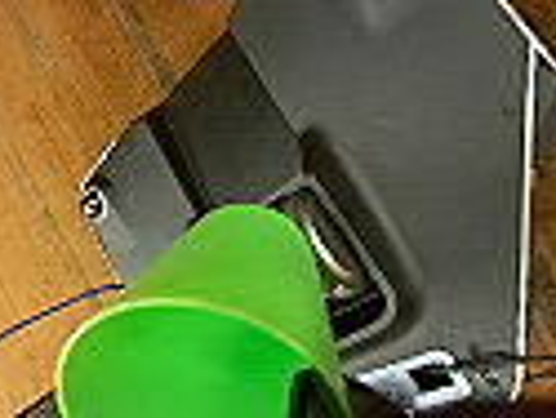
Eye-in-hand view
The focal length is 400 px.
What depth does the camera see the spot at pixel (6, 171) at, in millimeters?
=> 1207 mm.
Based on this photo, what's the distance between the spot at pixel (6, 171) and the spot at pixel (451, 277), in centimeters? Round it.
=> 130 cm.
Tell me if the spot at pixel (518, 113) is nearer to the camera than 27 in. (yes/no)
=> Yes.
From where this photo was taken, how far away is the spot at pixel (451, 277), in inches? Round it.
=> 16 in.
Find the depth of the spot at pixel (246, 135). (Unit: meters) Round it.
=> 0.54 m.
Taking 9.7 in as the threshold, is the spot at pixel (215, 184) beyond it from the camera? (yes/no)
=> Yes.
